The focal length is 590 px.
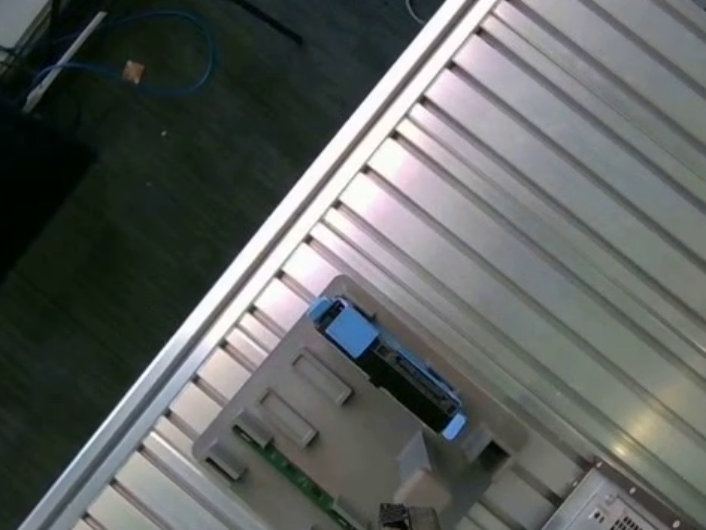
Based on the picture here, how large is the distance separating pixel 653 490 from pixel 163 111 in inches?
51.47

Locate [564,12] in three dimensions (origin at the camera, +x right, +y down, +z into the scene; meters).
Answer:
(0.188, -0.223, 0.525)

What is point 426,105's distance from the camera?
1.744ft

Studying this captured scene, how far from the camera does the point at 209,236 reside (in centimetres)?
139.7

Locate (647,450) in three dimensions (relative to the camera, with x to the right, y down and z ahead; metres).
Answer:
(0.255, 0.160, 0.492)

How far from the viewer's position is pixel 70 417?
1381mm

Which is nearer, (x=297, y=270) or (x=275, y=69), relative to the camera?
(x=297, y=270)

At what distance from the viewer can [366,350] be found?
35.9cm

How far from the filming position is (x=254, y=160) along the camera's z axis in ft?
4.612

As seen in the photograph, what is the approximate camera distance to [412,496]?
36.1 centimetres

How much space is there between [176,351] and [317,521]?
193mm

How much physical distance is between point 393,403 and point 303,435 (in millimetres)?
81

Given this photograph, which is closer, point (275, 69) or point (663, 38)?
point (663, 38)

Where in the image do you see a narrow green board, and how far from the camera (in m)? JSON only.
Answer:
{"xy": [287, 475], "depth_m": 0.480}

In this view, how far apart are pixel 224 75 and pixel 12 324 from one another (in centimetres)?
77.5

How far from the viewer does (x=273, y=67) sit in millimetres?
1423

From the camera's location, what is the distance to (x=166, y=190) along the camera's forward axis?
1.416m
